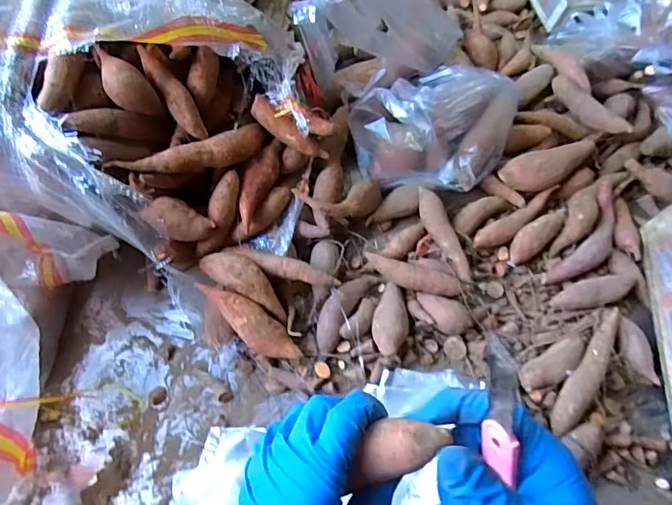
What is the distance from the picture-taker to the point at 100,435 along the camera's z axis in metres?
0.510

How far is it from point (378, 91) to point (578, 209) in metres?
0.289

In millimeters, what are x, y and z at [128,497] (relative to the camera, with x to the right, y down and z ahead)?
(-202, 237, 480)

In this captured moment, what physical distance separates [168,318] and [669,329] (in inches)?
22.16

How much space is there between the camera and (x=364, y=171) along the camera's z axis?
67.0 centimetres

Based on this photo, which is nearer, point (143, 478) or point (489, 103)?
point (143, 478)

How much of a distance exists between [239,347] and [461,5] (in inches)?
27.57

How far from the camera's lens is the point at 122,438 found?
0.511m

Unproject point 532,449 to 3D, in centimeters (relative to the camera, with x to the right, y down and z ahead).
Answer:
(9.6, 9.6, 24.2)

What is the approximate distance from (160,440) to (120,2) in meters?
0.451

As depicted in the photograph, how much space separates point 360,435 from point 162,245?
0.345 m

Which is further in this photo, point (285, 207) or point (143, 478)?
point (285, 207)

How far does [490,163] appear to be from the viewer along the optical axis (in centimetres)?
65.4

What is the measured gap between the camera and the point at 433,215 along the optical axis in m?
0.612

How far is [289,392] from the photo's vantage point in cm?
52.3

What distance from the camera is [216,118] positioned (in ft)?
1.881

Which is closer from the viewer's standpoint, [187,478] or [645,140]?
[187,478]

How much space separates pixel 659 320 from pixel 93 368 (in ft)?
2.086

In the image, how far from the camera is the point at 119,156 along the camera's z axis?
0.519 metres

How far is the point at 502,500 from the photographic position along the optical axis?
22.0 cm

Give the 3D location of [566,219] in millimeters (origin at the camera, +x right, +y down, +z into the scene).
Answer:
(288, -41, 619)

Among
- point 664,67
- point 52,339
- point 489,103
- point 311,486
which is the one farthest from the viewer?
point 664,67

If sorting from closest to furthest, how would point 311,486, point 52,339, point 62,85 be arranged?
point 311,486 < point 62,85 < point 52,339
